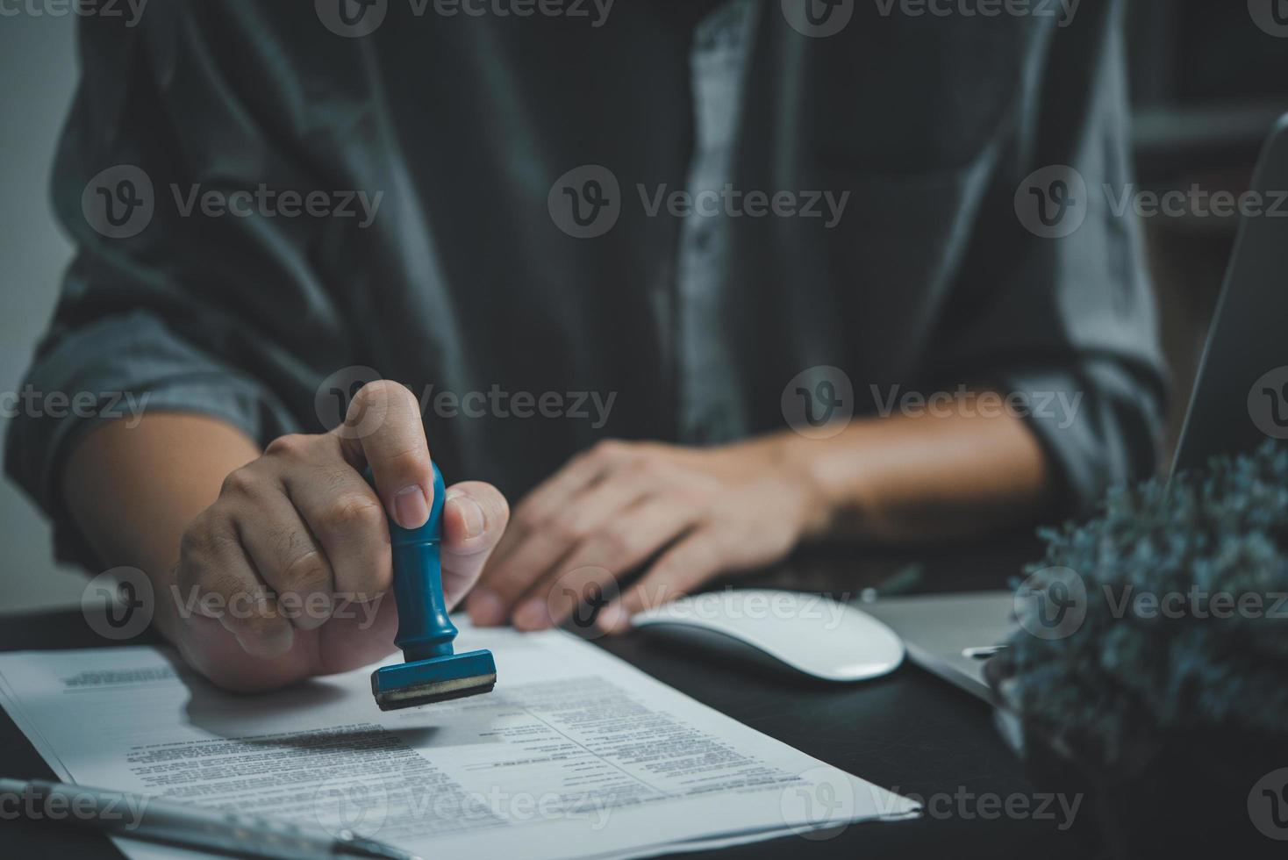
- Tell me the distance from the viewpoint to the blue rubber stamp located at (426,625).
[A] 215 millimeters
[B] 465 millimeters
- B
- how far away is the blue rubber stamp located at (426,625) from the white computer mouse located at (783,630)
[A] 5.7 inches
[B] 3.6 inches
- A
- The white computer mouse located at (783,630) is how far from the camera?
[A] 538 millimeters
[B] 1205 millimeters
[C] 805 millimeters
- A
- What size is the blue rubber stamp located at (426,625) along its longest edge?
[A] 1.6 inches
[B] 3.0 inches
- B
